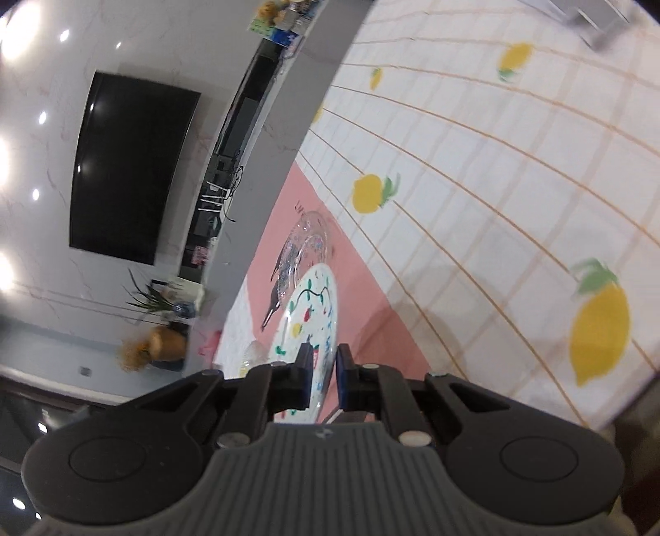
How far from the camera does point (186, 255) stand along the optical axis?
2.029 metres

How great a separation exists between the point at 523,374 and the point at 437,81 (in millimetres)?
281

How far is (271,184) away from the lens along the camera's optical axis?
5.443 feet

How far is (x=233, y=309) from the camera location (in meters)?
0.745

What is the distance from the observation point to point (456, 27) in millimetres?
234

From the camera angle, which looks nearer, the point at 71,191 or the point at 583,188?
the point at 583,188

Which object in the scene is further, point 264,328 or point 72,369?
point 72,369

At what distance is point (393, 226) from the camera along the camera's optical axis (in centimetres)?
28.6

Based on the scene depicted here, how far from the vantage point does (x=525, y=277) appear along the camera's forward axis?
0.164 metres

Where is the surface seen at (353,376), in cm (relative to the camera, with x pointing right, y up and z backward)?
(0.9, -3.3, -9.8)

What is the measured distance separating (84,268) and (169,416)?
2423 millimetres

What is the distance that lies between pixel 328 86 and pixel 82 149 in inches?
56.78

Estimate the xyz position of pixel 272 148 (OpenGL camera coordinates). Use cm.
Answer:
(-29.0, 68.8, -154.0)

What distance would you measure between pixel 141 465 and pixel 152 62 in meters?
1.923

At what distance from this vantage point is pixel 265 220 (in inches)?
69.95

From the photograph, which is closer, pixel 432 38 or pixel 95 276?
pixel 432 38

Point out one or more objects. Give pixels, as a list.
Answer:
- glass bowl [307,248]

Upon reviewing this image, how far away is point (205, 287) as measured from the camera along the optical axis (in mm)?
1944
